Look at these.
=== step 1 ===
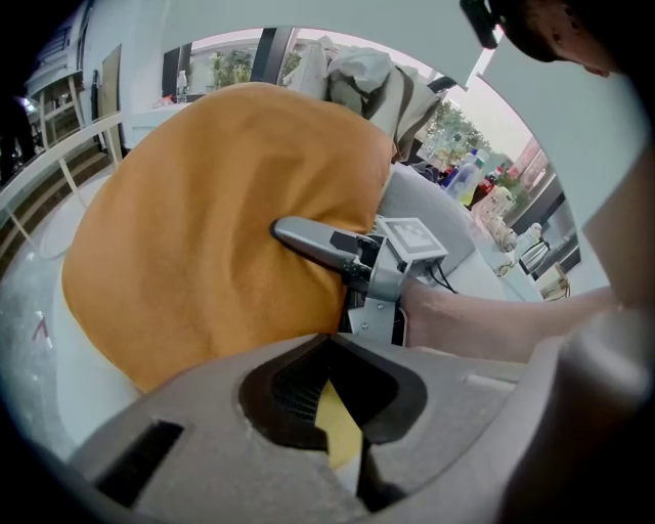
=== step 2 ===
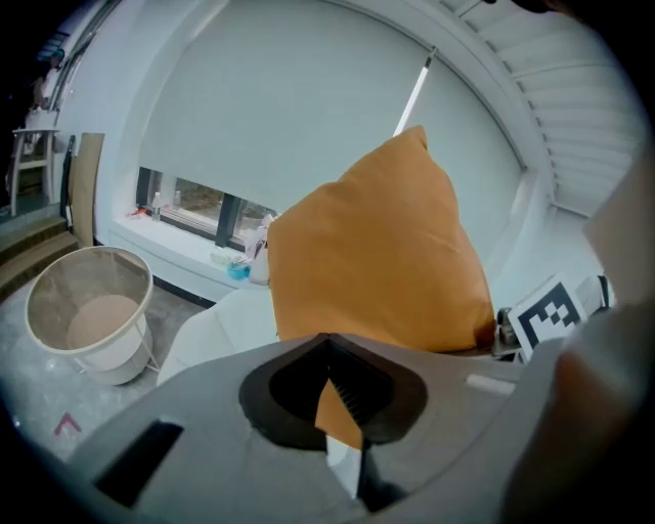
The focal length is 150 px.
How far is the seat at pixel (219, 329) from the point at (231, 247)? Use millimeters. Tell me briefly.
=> Looks like 650 mm.
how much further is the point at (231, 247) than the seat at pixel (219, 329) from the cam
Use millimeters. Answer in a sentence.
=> I'd say 463 mm.
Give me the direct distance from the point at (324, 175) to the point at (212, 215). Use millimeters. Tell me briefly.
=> Around 949 mm.
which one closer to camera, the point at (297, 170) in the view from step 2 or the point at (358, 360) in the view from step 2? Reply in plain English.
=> The point at (358, 360) in the view from step 2, by the look of it.
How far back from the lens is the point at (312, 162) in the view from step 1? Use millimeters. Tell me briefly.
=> 149 mm, roughly.
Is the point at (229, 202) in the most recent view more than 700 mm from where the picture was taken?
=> yep
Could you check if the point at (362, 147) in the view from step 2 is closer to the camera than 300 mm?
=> nope
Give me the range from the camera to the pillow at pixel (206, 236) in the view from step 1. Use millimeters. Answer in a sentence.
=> That's 108 mm.
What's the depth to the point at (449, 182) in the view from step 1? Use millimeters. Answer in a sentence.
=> The depth is 455 mm.
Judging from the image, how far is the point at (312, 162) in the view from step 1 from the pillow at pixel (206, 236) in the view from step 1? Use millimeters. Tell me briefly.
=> Best guess: 126 mm.
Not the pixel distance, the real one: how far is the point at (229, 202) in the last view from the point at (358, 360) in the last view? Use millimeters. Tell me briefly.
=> 1122 mm
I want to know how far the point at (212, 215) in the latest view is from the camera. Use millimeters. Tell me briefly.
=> Roughly 1062 mm from the viewpoint.
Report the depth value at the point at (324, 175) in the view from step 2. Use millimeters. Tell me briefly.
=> Estimated at 849 mm.
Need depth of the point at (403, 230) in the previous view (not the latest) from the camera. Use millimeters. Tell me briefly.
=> 165 mm from the camera.
